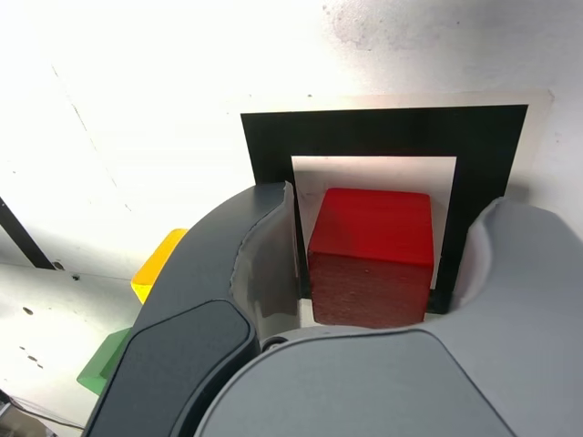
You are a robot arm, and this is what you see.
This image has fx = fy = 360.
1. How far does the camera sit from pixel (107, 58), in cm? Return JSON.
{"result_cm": 13.8}
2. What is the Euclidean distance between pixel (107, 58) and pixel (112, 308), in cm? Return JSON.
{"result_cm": 19.1}
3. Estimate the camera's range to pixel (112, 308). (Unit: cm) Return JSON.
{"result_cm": 26.5}
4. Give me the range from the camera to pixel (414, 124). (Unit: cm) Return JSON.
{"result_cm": 12.3}
